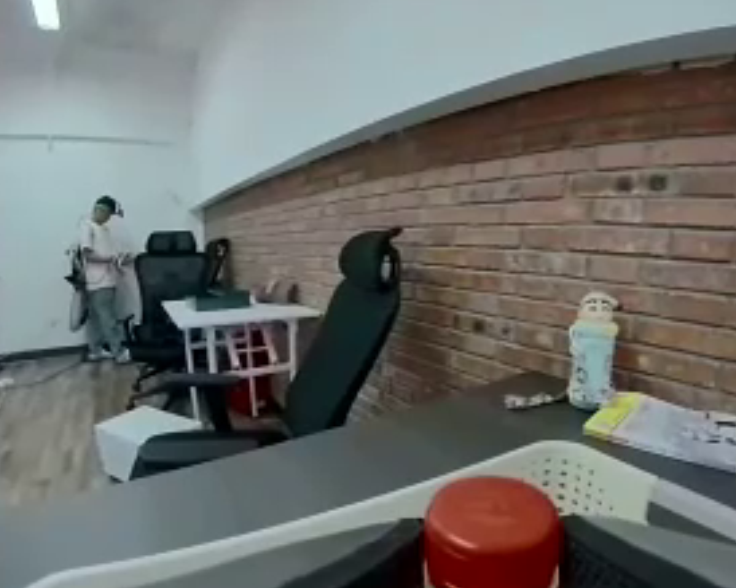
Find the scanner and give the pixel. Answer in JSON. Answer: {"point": null}
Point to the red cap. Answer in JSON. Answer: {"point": [495, 549]}
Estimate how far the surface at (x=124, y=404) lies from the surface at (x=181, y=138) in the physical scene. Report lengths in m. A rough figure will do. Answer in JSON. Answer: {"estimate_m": 2.9}
